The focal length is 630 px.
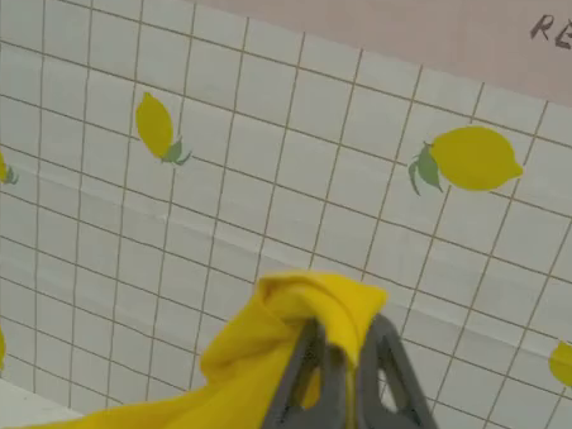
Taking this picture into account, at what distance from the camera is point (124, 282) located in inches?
25.35

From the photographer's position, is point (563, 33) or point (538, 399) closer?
point (563, 33)

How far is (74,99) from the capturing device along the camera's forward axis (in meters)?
0.606

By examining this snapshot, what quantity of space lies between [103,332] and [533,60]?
493mm

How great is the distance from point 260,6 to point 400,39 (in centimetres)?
11.7

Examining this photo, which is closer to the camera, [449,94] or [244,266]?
[449,94]

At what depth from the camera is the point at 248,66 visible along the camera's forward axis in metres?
0.537

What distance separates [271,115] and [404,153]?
0.385 ft

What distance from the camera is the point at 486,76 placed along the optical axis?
18.53 inches

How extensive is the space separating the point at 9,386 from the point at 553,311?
0.613 m

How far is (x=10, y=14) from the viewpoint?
607 mm

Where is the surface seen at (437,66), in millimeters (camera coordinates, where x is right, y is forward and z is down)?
(116, 482, -111)

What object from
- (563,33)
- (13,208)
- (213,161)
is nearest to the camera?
(563,33)

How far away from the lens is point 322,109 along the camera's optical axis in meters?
0.524

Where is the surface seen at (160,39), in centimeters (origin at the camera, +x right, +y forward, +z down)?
(-10.6, 56.0, -14.8)

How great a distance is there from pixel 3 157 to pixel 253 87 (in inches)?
11.27

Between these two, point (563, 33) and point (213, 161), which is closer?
point (563, 33)

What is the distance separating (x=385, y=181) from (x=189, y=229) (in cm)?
19.5

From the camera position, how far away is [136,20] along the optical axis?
0.564 meters

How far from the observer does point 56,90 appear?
24.07 inches

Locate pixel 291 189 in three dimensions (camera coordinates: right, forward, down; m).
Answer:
(0.006, 0.551, -0.021)

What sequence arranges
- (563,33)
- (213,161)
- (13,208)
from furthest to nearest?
(13,208) → (213,161) → (563,33)

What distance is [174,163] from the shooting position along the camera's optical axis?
1.926ft
